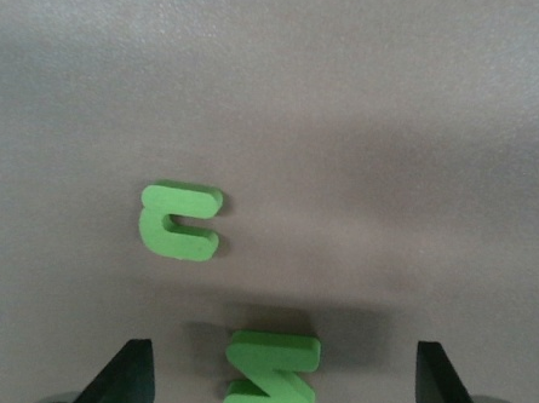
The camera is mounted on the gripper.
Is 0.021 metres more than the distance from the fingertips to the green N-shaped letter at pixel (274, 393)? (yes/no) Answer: yes
